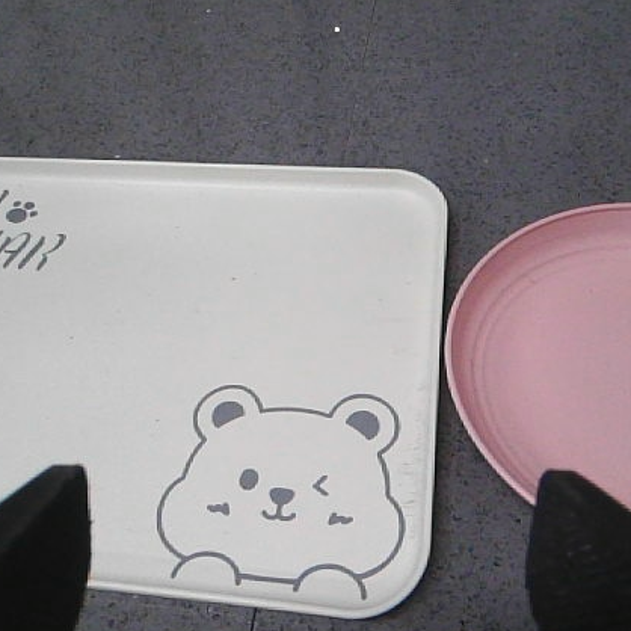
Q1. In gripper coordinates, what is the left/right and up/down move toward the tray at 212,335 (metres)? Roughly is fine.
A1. The gripper should go 0.05 metres left and 0.08 metres down.

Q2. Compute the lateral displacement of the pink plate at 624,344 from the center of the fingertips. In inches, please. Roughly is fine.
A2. My estimate is 6 inches right.

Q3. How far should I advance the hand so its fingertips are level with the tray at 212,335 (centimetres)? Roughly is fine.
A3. I'd say 29 centimetres.

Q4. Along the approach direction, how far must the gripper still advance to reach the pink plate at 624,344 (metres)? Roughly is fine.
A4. 0.26 metres in the pointing direction.

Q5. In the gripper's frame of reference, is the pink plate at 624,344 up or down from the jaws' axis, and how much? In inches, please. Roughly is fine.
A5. Shift 3 inches down.

